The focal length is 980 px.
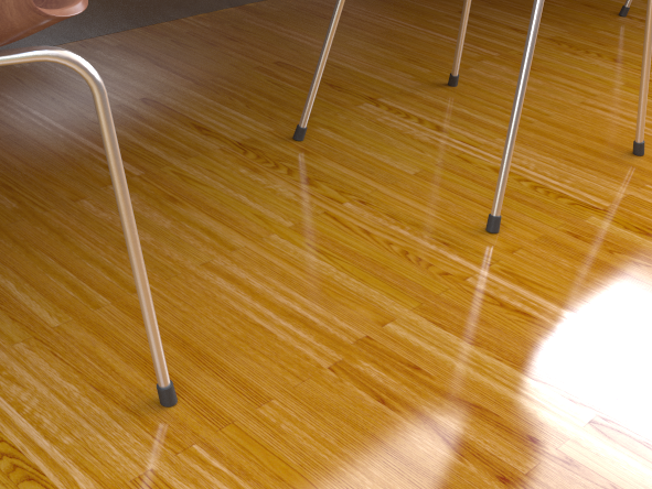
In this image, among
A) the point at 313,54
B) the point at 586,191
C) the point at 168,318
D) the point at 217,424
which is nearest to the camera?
the point at 217,424

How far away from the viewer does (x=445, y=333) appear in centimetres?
111

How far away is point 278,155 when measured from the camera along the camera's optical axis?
1471 millimetres

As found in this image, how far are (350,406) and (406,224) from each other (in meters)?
0.40

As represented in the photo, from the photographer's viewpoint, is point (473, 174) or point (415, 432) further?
point (473, 174)

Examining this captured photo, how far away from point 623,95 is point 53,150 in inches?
41.2

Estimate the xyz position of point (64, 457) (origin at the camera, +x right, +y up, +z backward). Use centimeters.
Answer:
(-24, -19, -87)

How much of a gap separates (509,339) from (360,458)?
0.91 ft

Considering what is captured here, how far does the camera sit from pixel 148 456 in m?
0.89

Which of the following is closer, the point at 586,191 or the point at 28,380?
the point at 28,380

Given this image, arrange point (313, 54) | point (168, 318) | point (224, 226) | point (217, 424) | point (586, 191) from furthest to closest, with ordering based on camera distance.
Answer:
point (313, 54)
point (586, 191)
point (224, 226)
point (168, 318)
point (217, 424)

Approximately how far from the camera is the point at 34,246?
1.18 m

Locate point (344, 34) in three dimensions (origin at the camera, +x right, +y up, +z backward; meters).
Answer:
(0.04, 0.43, -2.01)

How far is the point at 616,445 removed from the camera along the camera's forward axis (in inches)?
38.6

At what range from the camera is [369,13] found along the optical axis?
7.05 feet

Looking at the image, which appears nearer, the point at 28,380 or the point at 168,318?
the point at 28,380

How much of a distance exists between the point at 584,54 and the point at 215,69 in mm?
774

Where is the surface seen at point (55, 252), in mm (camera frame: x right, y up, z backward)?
(-329, -10, -1169)

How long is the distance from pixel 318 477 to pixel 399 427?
0.11 metres

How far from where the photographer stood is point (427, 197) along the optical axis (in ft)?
4.59

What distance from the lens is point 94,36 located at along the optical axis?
185 centimetres

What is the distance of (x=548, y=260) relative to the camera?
1.28 metres

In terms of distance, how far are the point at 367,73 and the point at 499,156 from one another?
1.24 ft
